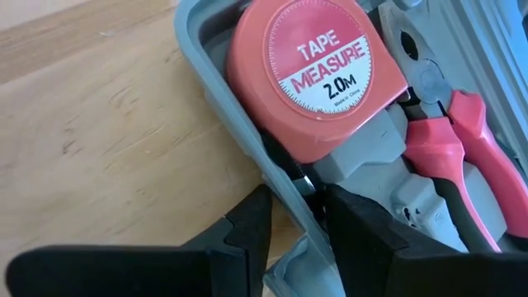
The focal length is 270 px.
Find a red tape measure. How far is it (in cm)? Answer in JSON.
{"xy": [318, 82], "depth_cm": 8.6}
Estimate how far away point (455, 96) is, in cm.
13.1
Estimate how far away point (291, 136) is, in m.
0.086
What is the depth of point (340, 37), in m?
0.088
